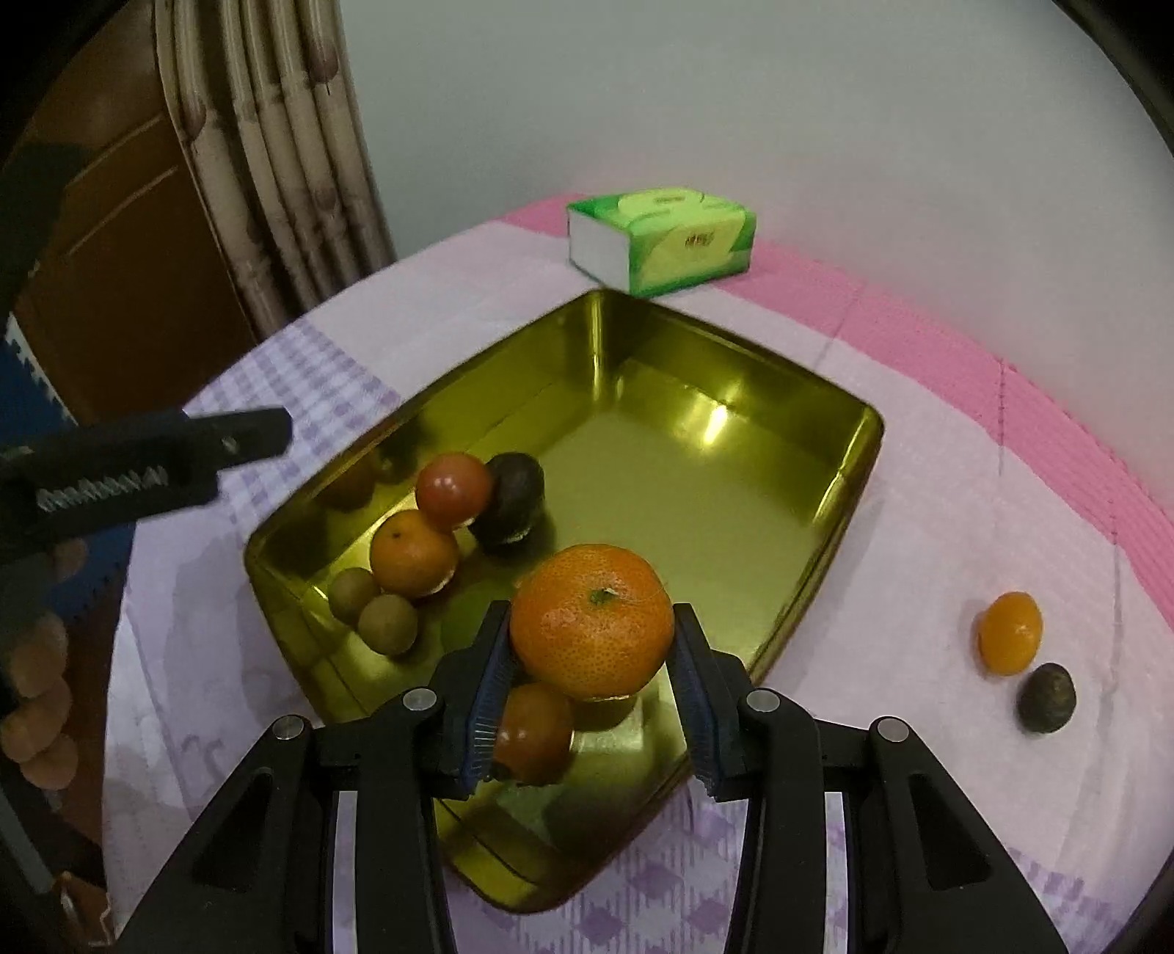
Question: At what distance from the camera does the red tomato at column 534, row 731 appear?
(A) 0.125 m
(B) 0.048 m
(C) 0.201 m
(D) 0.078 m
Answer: A

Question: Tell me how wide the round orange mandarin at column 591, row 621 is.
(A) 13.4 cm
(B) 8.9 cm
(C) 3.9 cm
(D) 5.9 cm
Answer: C

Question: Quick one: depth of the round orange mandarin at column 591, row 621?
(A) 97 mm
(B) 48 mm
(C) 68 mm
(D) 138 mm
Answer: A

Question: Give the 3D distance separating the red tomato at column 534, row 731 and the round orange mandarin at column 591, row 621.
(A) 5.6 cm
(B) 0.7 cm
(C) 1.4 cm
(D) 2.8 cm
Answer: A

